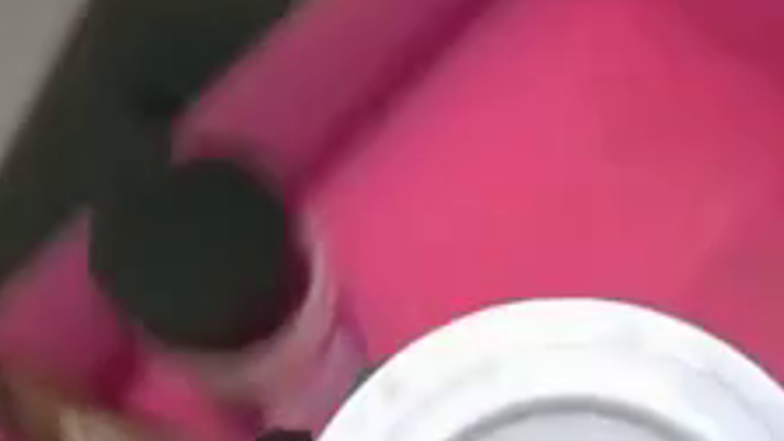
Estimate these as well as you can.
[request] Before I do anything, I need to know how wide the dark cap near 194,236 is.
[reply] 3.9 centimeters.
